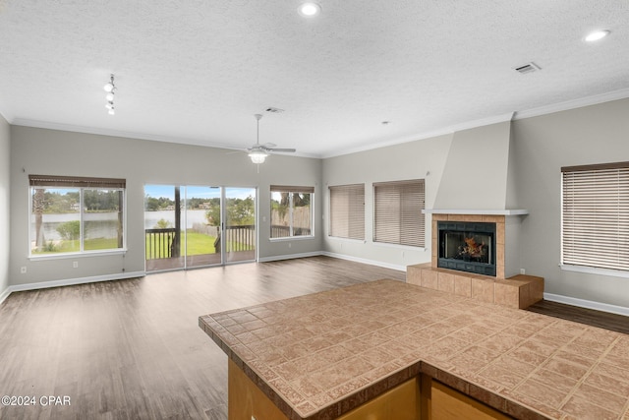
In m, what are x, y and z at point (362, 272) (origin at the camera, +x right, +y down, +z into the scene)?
(1.04, 1.37, 7.11)

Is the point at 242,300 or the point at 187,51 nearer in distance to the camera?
the point at 187,51

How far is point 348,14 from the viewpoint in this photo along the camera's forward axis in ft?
8.40

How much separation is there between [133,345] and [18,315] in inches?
91.0

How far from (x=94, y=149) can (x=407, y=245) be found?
6668mm

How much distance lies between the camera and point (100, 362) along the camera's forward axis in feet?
10.3

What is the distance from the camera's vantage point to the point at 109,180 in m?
6.46

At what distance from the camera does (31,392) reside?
2.63 m

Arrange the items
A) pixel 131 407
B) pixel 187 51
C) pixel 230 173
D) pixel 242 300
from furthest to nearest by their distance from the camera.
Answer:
pixel 230 173 → pixel 242 300 → pixel 187 51 → pixel 131 407

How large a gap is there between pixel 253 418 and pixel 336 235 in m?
8.01

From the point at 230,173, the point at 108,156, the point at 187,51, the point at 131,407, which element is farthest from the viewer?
the point at 230,173

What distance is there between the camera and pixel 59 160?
5965 millimetres

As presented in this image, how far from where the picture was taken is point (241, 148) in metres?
8.09

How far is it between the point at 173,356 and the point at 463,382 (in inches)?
121

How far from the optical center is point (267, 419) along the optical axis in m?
1.20

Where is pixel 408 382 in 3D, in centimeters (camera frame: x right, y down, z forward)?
(34, 63, 119)

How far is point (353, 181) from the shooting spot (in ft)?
28.0

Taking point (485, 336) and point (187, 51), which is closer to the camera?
point (485, 336)

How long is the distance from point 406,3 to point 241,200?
6.61m

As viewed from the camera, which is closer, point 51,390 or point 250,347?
point 250,347

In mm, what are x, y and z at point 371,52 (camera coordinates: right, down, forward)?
(566, -1548, 3201)

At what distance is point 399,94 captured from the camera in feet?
14.5

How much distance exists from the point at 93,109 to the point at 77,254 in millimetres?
2868
